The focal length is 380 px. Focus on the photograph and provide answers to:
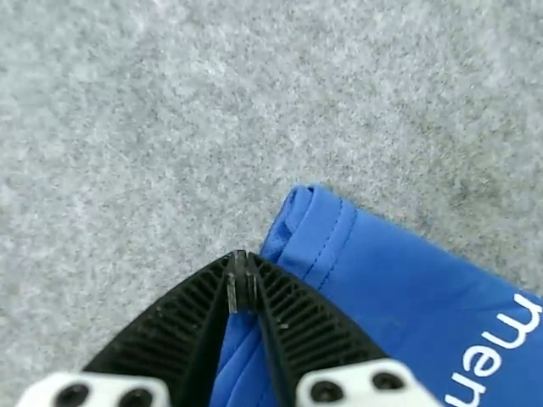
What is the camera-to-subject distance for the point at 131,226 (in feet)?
0.435

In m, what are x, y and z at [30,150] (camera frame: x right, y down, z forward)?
(-0.078, -0.016, 0.130)

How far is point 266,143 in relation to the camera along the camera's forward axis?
0.134m

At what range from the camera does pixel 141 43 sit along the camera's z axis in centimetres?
13.1

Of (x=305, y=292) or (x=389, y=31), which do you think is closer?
(x=305, y=292)

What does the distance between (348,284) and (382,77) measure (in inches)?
2.85

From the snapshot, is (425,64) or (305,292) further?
(425,64)

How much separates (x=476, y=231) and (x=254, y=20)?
0.354 feet

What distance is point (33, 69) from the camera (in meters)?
0.130

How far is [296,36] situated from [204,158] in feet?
0.173

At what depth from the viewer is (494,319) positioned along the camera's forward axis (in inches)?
5.01

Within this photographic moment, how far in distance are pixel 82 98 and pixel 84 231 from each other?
4.5 cm

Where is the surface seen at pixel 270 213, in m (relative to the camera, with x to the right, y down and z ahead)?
(0.003, 0.005, 0.135)

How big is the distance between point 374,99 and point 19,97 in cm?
12.1

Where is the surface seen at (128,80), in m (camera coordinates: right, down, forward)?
(-0.045, -0.040, 0.131)

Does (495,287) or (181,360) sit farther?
(495,287)

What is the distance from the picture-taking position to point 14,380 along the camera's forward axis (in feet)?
0.435

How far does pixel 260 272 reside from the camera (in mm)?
115

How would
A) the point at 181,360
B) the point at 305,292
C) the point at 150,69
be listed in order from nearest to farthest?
the point at 181,360
the point at 305,292
the point at 150,69

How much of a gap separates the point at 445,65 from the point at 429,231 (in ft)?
0.194

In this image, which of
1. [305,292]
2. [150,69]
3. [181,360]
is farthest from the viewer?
[150,69]

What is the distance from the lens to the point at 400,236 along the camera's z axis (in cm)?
12.7

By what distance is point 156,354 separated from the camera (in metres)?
0.084
